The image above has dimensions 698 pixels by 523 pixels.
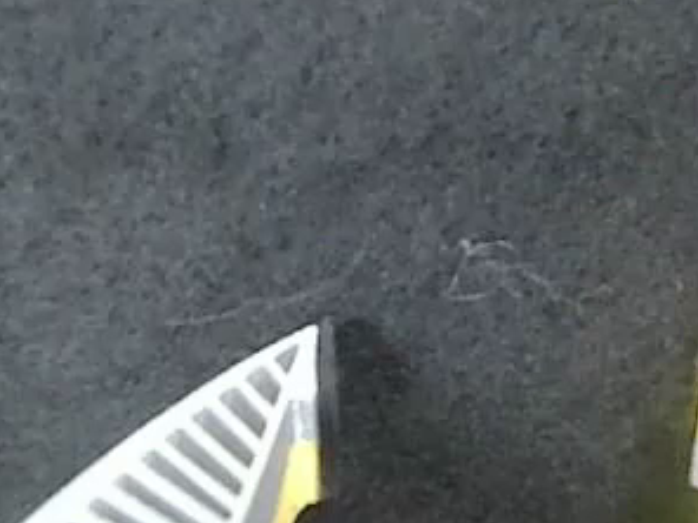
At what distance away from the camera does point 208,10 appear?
0.15m

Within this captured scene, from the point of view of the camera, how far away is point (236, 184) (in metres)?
0.15

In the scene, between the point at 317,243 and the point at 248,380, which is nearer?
the point at 248,380

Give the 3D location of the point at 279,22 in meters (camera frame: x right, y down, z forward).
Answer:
(-0.010, -0.034, 0.151)

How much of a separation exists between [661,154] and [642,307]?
2.2cm

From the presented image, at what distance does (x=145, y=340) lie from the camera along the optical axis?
0.16 m

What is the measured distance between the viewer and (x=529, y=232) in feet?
0.50

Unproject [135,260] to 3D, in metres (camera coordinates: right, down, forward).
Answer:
(-0.031, 0.000, 0.158)

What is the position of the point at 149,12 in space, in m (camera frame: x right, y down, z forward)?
(-0.029, -0.036, 0.153)

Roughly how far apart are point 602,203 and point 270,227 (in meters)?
0.05

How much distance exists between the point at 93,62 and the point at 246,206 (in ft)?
0.10

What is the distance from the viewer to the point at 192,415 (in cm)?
11.3

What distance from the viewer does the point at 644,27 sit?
14.6cm

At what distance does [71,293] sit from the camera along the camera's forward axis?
0.524 ft

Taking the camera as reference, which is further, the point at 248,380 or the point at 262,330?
the point at 262,330

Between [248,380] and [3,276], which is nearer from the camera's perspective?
[248,380]

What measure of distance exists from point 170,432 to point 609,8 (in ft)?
0.27

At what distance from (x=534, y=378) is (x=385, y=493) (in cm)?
2.8

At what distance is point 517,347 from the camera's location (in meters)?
0.15

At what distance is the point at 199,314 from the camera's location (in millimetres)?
158

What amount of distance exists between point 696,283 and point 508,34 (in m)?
0.04
